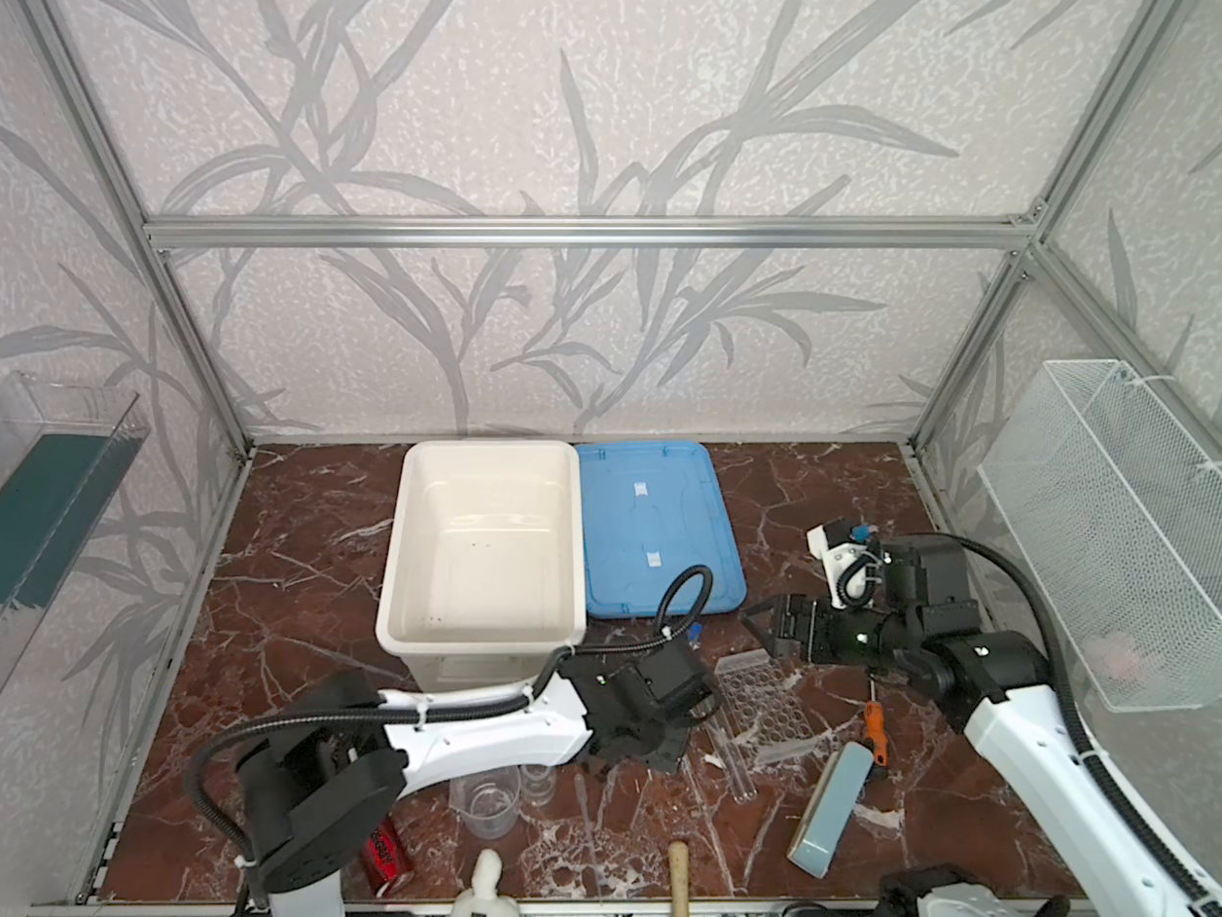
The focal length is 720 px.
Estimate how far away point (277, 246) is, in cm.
99.9
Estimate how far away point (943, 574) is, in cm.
60.1
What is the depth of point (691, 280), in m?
1.058
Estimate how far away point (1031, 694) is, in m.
0.525
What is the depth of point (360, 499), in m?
1.158
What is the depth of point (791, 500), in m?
1.160
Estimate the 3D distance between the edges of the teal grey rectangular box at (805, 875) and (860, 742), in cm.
16.0
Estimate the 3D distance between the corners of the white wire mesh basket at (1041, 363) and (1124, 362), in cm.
9.7
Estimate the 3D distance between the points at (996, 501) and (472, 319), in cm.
76.2
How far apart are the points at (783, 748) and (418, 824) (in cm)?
45.0
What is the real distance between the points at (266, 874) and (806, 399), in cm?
107.9
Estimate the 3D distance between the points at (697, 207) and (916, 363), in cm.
48.2
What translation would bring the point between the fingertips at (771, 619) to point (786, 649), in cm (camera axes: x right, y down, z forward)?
-1.2, 1.5, -9.0
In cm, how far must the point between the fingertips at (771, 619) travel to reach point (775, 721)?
16.9
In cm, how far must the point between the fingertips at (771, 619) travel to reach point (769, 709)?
17.2
